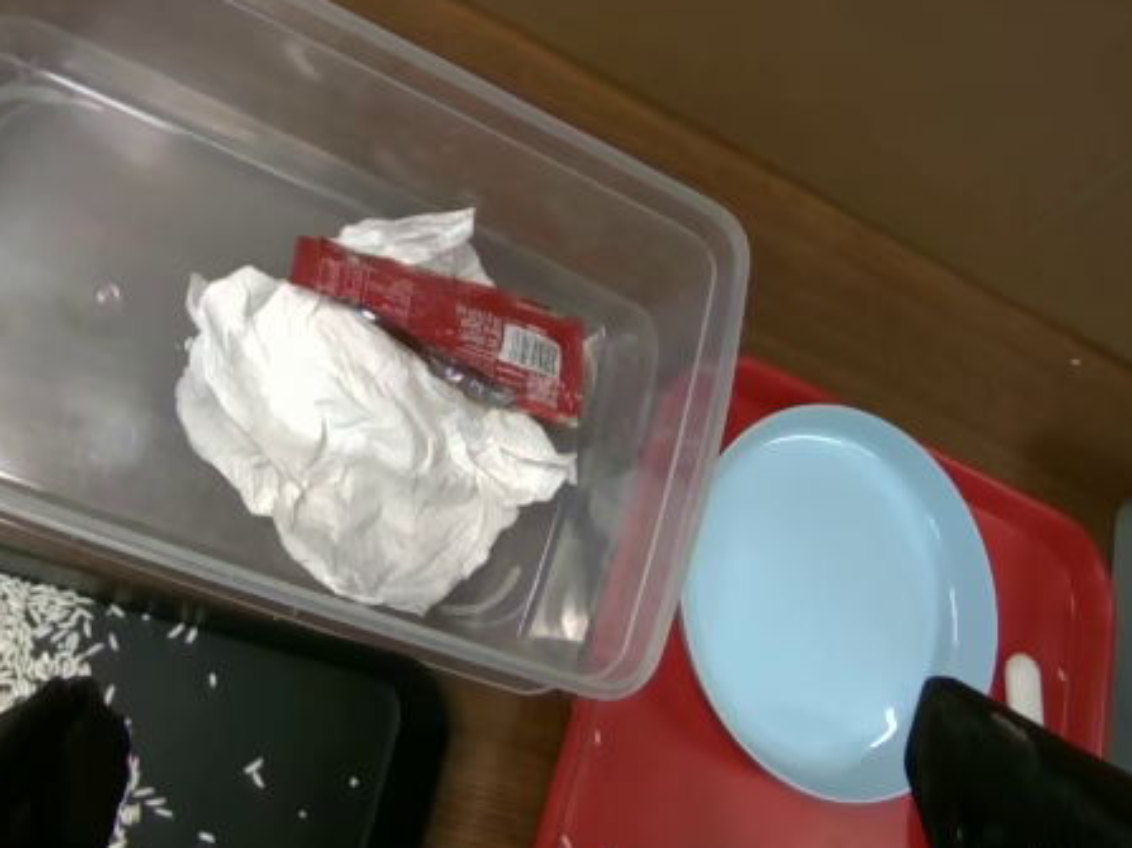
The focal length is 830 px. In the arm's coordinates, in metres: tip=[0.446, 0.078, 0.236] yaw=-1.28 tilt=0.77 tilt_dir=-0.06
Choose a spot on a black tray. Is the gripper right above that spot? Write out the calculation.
Black tray: at (322, 704)
Spot straight below the gripper: (311, 667)
Error right in the image ≈ 0.005 m
Error up in the image ≈ -0.014 m
Image right, in the arm's axes = (cos(yaw), sin(yaw)) = (cos(-1.28), sin(-1.28)) = (0.287, -0.958)
Image up, in the arm's axes = (-sin(yaw), cos(yaw)) = (0.958, 0.287)
Move = error right × image right + error up × image up = 0.005 × (0.287, -0.958) + (-0.014) × (0.958, 0.287) = (-0.012, -0.009) m
New position = tip + move = (0.446, 0.078) + (-0.012, -0.009) = (0.434, 0.069) m
Distance to move = √((-0.012)² + (-0.009)²) = 0.015 m
Lined up (within 0.02 m)? 0.015 < 0.02, so yes
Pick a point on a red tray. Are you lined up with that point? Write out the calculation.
Red tray: at (664, 811)
Spot straight below the gripper: (311, 667)
Error right in the image ≈ 0.153 m
Error up in the image ≈ -0.059 m
Image right, in the arm's axes = (cos(yaw), sin(yaw)) = (cos(-1.28), sin(-1.28)) = (0.287, -0.958)
Image up, in the arm's axes = (-sin(yaw), cos(yaw)) = (0.958, 0.287)
Move = error right × image right + error up × image up = 0.153 × (0.287, -0.958) + (-0.059) × (0.958, 0.287) = (-0.013, -0.164) m
New position = tip + move = (0.446, 0.078) + (-0.013, -0.164) = (0.433, -0.086) m
Distance to move = √((-0.013)² + (-0.164)²) = 0.165 m
Lined up (within 0.02 m)? 0.165 ≥ 0.02, so no
